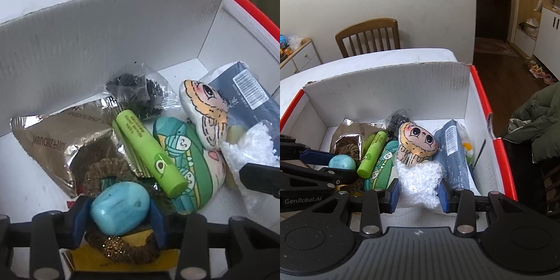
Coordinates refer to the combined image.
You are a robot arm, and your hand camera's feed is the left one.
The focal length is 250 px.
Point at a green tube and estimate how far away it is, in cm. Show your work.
Position in the image: (150, 154)
Edge pixels: (141, 159), (160, 146)
Size in pixels = sqrt((160 - 141)^2 + (159 - 146)^2) = 23 px
Actual size: about 1.6 cm
Distance = focal length * actual size / size in pixels = 250 * 1.6 / 23 = 17.4 cm
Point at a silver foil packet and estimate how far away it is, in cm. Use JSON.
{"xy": [63, 140], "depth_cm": 17.1}
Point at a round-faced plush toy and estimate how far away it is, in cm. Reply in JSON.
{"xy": [206, 114], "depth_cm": 17.6}
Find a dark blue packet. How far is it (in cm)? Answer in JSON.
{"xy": [256, 104], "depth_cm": 18.8}
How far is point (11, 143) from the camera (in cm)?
20.9
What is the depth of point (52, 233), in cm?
8.6
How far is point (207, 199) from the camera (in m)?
0.17
